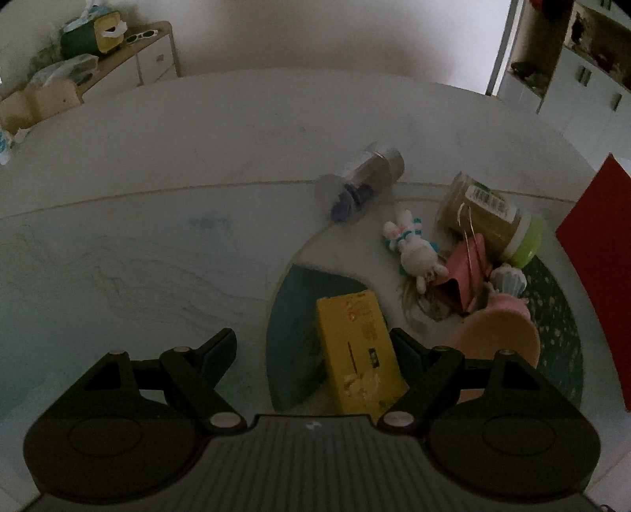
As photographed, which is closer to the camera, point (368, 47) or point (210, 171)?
point (210, 171)

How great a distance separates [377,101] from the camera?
0.35 metres

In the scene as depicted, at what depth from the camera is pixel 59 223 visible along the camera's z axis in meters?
0.22

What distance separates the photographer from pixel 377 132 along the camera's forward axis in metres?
0.30

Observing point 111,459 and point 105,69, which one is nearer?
point 111,459

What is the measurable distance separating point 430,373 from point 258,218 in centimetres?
17.4

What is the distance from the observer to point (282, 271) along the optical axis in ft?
0.64

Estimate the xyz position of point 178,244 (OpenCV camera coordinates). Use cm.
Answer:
(-10.0, -1.5, 20.5)

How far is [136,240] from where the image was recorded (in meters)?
0.21

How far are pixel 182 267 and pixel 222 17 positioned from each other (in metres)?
1.05

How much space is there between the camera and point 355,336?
0.453 feet

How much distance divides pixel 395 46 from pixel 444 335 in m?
1.14

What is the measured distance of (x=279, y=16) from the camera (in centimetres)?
76.2

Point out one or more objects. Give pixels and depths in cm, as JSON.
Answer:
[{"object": "yellow box", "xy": [357, 347], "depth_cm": 13.5}]

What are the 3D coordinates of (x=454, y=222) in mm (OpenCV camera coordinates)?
(106, -31, 201)

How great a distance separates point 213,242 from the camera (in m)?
0.21

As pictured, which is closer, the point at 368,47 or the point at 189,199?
the point at 189,199

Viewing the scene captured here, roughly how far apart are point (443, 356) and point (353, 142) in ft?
0.82
